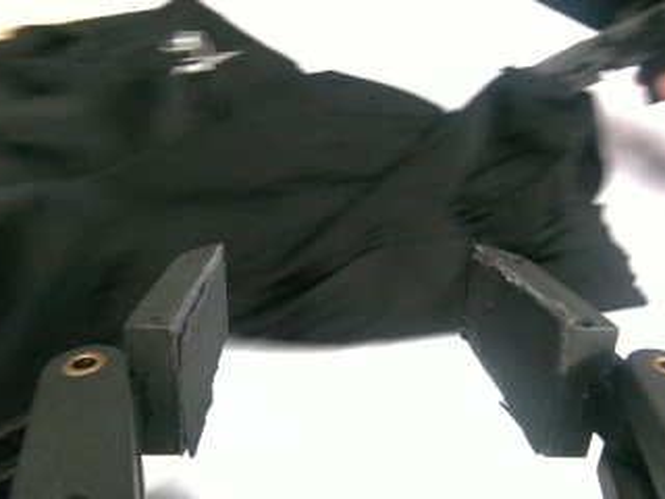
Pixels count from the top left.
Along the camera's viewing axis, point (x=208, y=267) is 8.6 centimetres out.
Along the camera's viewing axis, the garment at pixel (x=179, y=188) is 22.1 centimetres out.
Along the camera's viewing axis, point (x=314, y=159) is 25.0 centimetres out.
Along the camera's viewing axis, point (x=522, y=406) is 8.2 centimetres out.
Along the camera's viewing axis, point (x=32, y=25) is 27.9 centimetres out.
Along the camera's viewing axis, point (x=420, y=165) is 26.0 centimetres out.
